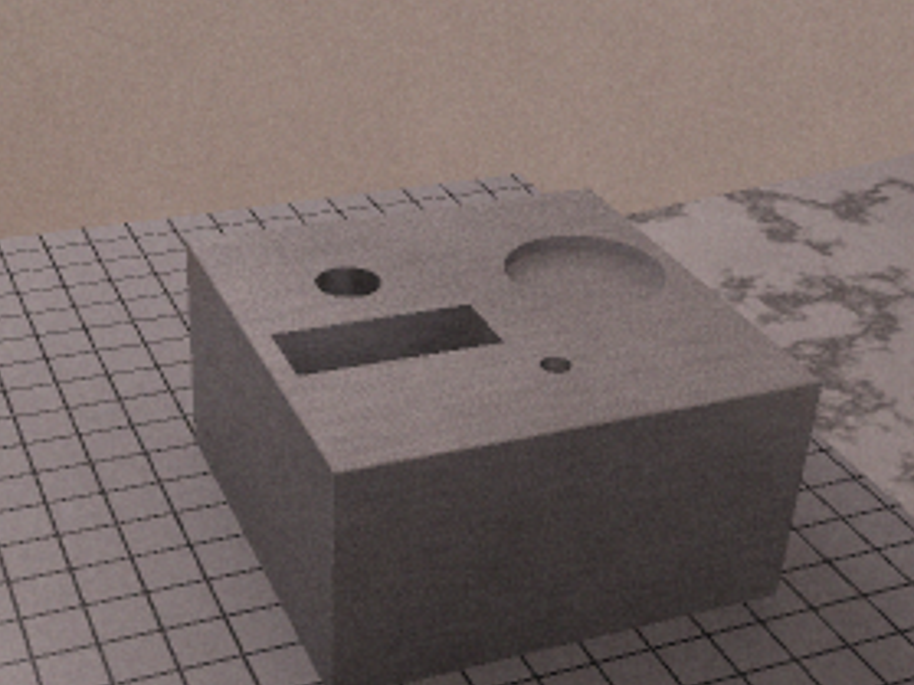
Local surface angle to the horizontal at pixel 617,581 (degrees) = 90
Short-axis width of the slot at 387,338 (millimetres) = 25
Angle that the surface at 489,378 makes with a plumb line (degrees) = 90
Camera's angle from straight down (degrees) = 61
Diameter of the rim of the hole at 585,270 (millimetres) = 51
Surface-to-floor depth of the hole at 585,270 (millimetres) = 4
